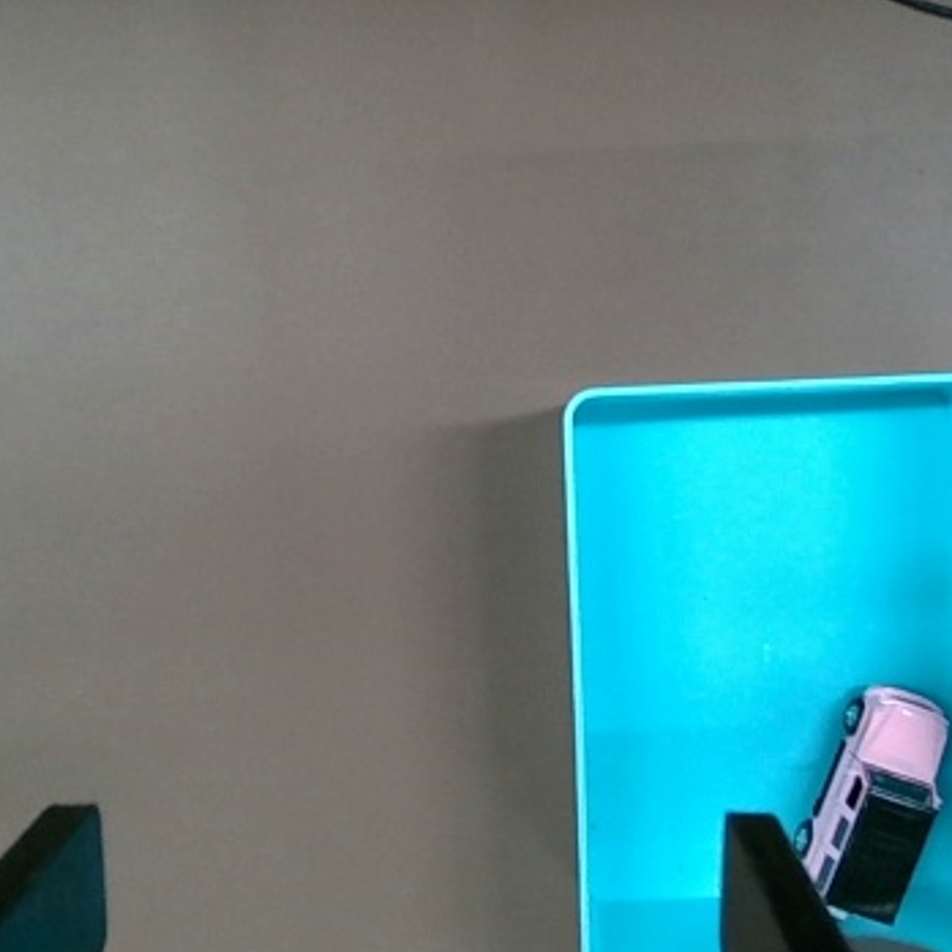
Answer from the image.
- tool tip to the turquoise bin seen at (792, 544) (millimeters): 440
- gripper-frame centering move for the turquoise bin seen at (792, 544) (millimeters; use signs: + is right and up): [176, -37]
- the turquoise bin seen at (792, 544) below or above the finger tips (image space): above
